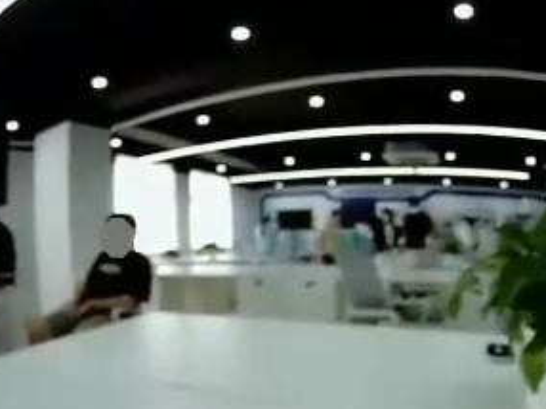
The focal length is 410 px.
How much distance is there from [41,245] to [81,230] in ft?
1.71

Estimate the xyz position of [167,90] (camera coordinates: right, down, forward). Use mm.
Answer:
(-1000, -1158, 3790)

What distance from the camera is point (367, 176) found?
208.11 inches

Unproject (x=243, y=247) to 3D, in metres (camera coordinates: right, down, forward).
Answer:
(-0.409, 0.594, 5.566)

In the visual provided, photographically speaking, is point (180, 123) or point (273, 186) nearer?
point (180, 123)

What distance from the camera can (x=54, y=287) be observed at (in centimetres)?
357.8

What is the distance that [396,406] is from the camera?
0.53 m

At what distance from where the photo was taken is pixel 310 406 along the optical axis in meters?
0.54

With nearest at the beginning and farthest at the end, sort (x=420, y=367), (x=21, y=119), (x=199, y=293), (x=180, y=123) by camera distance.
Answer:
1. (x=420, y=367)
2. (x=199, y=293)
3. (x=21, y=119)
4. (x=180, y=123)

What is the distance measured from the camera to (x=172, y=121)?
4768mm

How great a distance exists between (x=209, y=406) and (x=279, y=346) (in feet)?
1.17

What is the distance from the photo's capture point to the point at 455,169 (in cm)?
490.0

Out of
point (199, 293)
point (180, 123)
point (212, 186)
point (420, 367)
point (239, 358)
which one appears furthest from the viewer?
point (212, 186)

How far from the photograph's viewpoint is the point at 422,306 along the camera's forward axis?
251.8 cm

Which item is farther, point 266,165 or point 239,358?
point 266,165

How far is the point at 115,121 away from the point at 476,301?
3824 millimetres

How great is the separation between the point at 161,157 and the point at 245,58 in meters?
2.34

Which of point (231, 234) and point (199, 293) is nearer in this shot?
point (199, 293)

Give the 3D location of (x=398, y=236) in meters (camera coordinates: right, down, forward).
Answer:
(1.619, 0.356, 5.081)

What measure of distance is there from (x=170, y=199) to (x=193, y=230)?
2.260 feet

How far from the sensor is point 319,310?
266.1 cm

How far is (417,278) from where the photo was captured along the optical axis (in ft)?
8.64

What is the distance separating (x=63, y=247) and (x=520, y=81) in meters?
4.72
